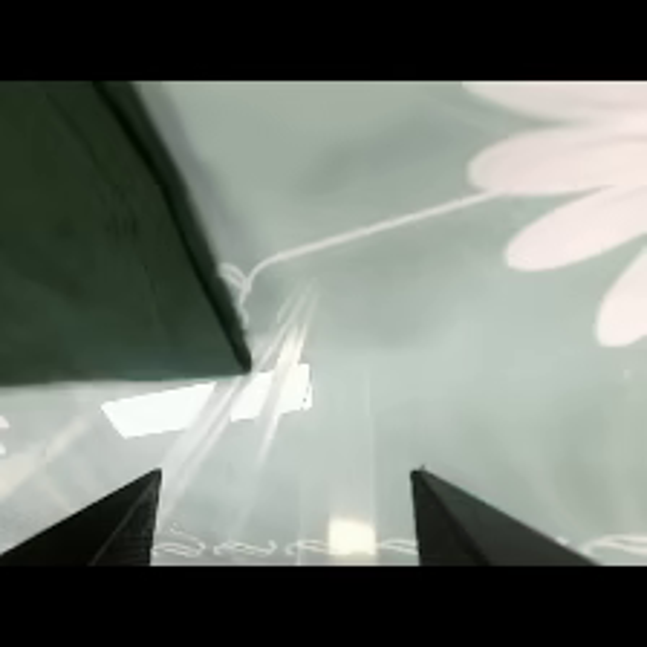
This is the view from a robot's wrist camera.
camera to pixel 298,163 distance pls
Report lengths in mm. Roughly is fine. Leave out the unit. 171
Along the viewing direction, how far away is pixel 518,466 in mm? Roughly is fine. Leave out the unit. 209
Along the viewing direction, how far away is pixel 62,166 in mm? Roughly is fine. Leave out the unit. 195
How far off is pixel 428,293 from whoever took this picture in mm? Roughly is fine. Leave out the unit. 181
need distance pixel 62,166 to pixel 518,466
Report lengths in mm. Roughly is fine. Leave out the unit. 167
